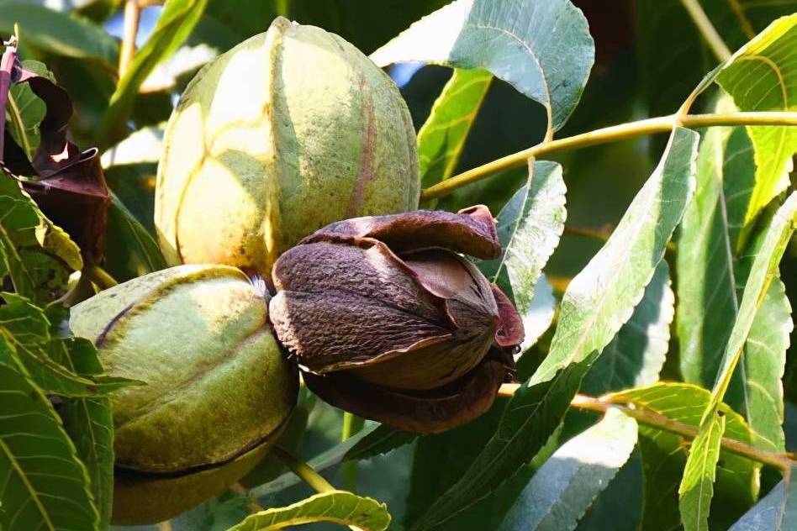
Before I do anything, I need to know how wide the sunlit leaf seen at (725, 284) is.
0.7 inches
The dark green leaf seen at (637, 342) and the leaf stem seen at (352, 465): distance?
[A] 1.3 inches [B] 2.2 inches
B
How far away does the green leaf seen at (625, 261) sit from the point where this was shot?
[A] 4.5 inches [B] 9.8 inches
B
